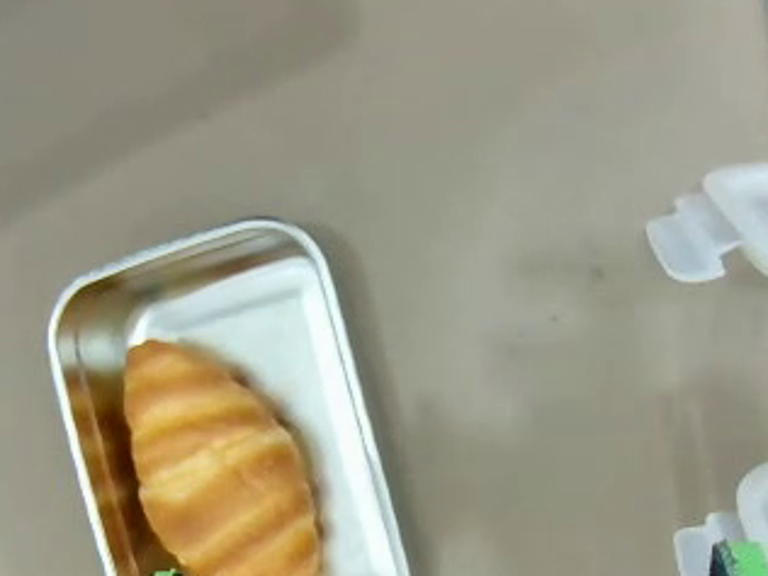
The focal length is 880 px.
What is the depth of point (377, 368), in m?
0.383
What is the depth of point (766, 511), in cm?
30.0
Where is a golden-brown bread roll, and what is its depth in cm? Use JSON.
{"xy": [227, 497], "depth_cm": 34.7}
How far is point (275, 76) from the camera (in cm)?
38.3
